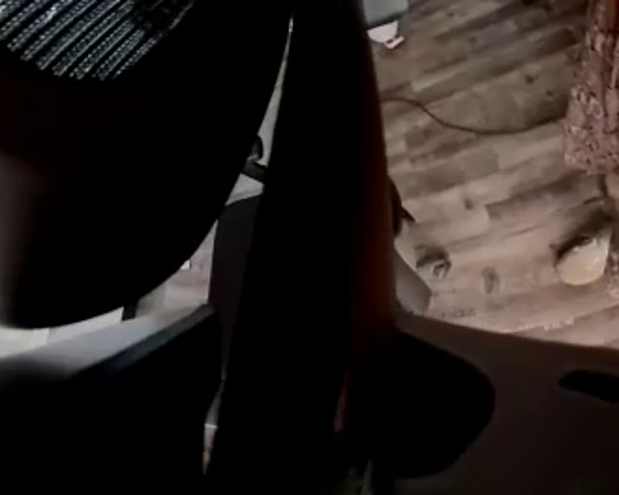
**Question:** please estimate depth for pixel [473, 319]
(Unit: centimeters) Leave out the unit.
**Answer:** 84.2

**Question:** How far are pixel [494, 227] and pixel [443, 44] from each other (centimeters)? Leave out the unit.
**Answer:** 90.8

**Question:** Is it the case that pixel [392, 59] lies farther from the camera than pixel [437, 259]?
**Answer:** Yes

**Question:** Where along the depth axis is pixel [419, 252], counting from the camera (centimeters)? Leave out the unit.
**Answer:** 98.2

